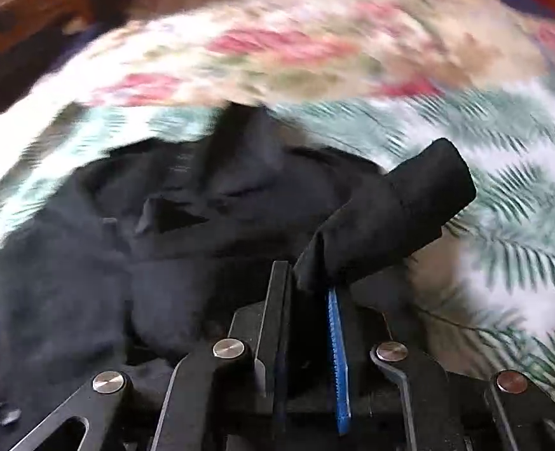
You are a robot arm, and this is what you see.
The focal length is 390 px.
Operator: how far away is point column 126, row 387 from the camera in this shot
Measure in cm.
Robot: 7.4 centimetres.
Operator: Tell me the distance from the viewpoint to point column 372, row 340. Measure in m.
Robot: 0.091 metres.
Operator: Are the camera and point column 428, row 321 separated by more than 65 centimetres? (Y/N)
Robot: N.
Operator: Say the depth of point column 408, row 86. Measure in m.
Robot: 0.573 metres.
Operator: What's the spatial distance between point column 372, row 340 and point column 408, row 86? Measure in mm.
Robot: 573 millimetres.
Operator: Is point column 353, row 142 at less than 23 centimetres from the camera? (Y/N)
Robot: N.
